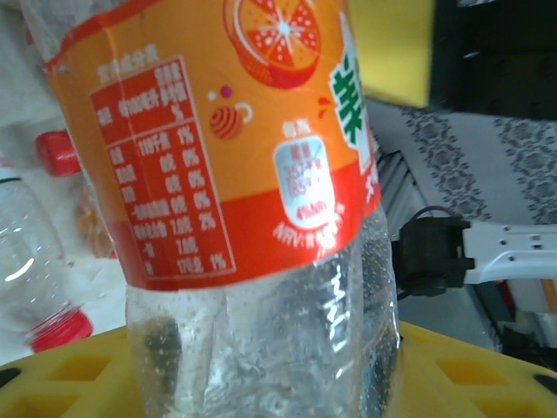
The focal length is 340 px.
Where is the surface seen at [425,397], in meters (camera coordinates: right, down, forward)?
(0.028, 0.034, 0.062)

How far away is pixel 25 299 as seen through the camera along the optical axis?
22.3cm

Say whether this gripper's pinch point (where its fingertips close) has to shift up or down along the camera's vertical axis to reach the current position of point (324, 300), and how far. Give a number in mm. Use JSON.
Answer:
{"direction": "up", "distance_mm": 21}

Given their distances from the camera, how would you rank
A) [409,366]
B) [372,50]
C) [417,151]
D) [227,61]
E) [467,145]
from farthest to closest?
[417,151], [467,145], [372,50], [409,366], [227,61]

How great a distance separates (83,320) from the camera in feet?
0.684

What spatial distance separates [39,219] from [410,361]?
0.845ft

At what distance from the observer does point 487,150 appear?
614mm

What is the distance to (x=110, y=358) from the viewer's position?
2.69 inches

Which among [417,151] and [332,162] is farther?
[417,151]

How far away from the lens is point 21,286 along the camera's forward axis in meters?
0.223

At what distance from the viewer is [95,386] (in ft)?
0.192

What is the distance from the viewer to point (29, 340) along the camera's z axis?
19.5cm

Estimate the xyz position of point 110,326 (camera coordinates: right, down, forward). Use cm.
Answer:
(-12.2, 8.6, 25.6)

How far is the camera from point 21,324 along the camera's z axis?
21.8cm

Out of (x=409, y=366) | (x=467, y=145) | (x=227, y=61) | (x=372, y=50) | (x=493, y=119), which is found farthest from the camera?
(x=467, y=145)

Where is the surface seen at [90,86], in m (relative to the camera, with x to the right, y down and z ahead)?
(-0.027, -0.019, 0.050)

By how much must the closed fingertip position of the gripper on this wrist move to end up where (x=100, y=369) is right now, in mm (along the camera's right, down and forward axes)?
(-37, -1, -23)

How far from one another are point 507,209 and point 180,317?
2.488 ft

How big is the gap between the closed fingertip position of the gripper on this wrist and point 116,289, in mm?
211

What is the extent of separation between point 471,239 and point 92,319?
377 millimetres

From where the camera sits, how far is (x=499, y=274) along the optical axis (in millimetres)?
363

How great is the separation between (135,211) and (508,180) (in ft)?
2.403

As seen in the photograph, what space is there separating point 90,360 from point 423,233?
39.5 centimetres

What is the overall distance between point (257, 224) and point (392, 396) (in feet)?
0.137

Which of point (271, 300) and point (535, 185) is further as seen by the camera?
point (535, 185)

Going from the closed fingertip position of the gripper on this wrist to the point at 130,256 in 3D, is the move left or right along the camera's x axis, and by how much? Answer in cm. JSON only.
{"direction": "left", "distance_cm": 2.5}

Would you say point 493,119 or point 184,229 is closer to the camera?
point 184,229
